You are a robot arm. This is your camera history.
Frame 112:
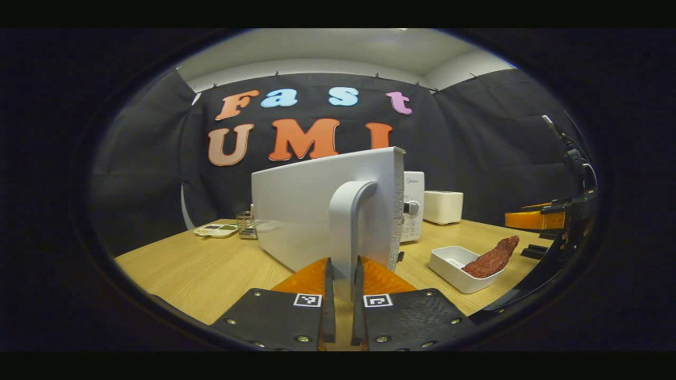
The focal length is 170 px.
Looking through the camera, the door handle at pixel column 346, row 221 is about 113 mm away.
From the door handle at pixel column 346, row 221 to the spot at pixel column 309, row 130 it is 901 mm.
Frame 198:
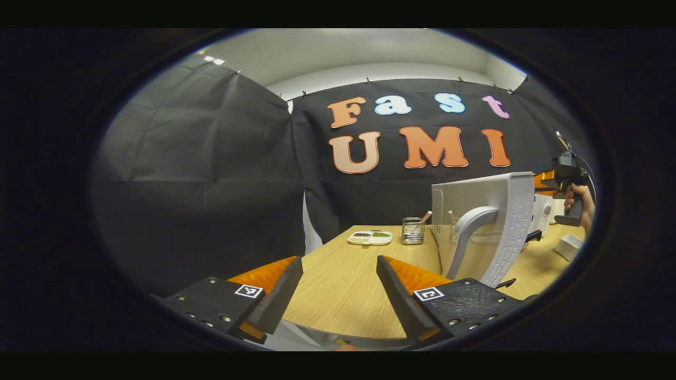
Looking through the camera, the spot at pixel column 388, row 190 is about 948 mm away.
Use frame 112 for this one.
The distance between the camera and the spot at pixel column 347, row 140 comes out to 856 mm.
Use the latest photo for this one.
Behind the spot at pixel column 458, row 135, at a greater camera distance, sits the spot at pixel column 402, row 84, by 182 mm.
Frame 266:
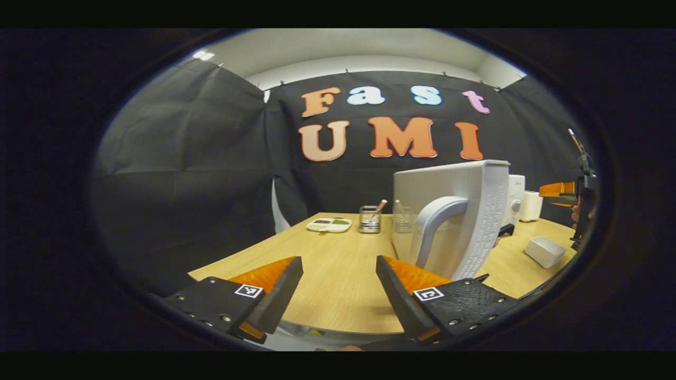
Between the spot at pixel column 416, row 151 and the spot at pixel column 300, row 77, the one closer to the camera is the spot at pixel column 416, row 151.
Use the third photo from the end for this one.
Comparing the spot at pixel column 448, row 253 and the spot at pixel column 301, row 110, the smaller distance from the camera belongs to the spot at pixel column 448, row 253.
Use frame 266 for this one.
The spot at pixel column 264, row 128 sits 1110 mm from the camera.
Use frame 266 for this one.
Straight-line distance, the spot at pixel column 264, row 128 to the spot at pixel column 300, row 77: 616 mm.
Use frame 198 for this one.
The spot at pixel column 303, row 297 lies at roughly 266 mm from the camera.
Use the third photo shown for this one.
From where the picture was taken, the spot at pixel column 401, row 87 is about 894 mm away.
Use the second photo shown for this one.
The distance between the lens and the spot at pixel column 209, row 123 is 578 mm.
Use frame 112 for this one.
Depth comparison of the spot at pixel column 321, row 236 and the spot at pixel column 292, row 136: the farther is the spot at pixel column 292, row 136.
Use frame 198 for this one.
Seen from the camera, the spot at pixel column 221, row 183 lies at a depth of 652 mm.
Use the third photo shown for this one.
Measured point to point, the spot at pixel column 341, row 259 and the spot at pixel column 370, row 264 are 74 mm apart.
